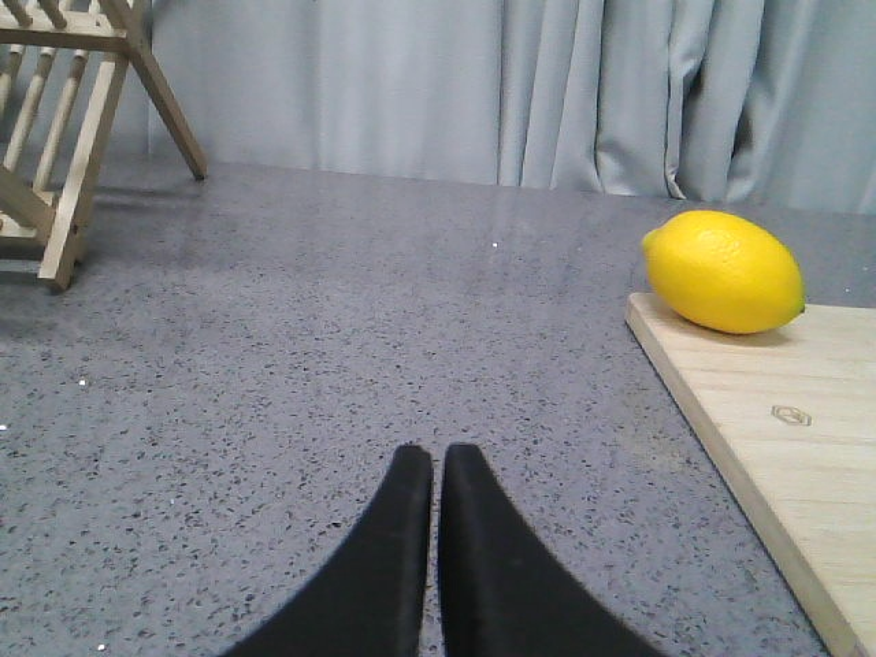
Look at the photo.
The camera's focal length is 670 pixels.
The camera sees the lemon at a depth of 36.3 centimetres.
The real-world width of the lemon is close to 6.3 centimetres.
